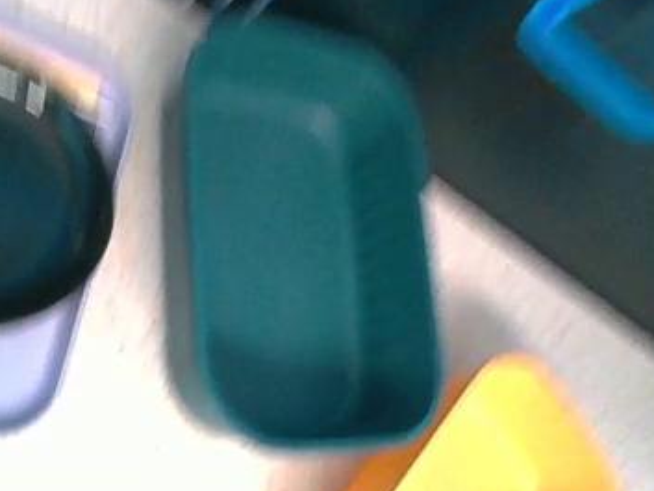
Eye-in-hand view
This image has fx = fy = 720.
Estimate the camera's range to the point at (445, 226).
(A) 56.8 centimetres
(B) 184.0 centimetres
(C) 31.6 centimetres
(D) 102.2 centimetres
A
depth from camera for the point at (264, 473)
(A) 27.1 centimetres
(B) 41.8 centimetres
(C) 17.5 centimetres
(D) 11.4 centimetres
B
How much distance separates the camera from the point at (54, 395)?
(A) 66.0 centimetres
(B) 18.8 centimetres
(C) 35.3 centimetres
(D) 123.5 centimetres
C
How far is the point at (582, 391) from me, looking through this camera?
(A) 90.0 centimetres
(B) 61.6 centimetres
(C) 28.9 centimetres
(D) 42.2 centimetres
B
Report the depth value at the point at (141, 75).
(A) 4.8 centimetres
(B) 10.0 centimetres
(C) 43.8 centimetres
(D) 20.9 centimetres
C
